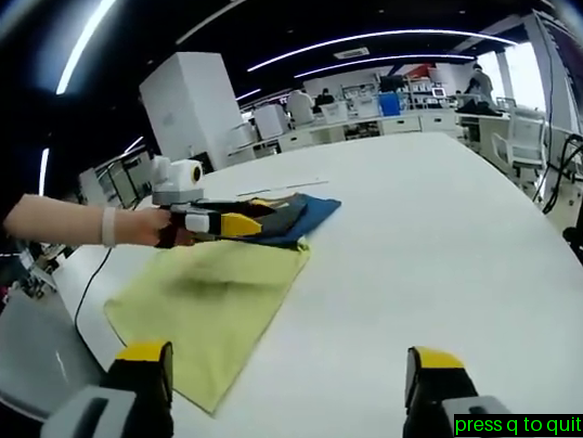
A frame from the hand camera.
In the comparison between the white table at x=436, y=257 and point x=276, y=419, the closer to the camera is point x=276, y=419.
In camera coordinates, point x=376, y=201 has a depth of 15.4 inches.
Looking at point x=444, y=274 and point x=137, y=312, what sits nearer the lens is point x=444, y=274.
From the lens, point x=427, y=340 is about 5.6 inches away.
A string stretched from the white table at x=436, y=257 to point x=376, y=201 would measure 7.3 inches.
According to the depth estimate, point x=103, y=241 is 10.1 inches from the camera.
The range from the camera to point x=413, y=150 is 25.6 inches.
